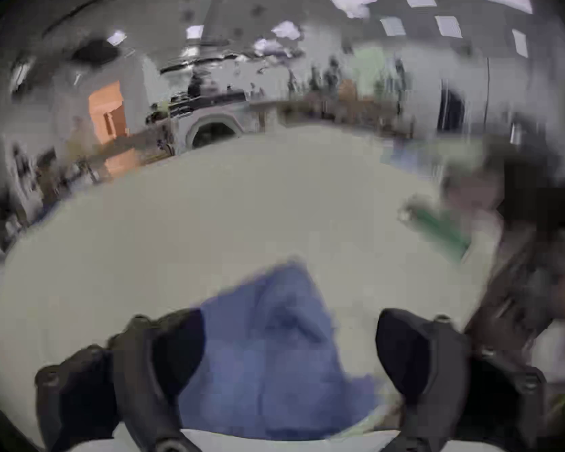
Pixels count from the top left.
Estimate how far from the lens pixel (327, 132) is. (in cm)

About 102.2 cm.

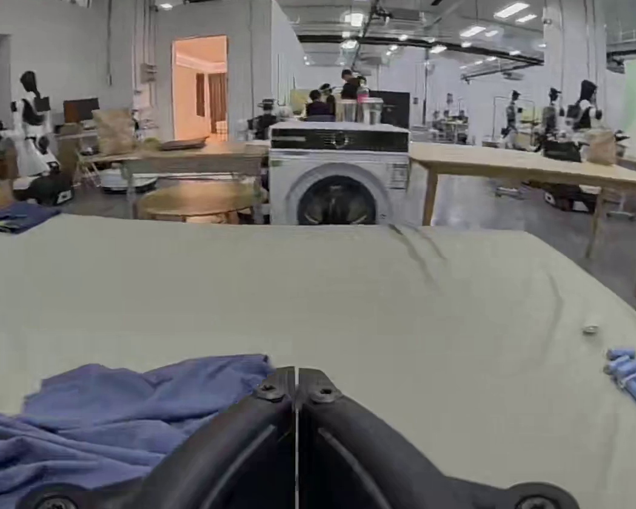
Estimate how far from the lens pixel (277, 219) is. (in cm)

About 149.0 cm.

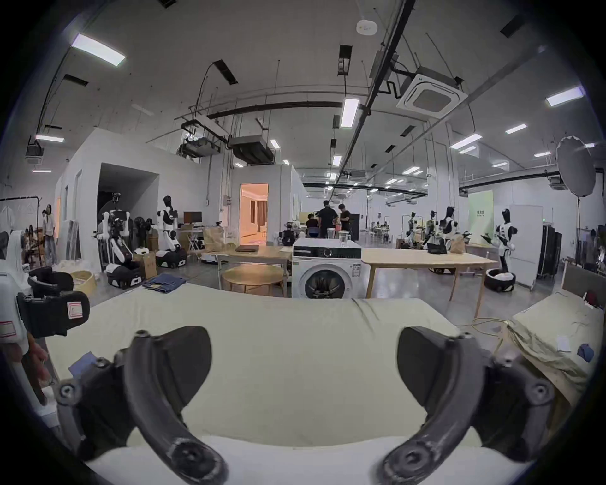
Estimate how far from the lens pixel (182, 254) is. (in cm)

About 333.9 cm.

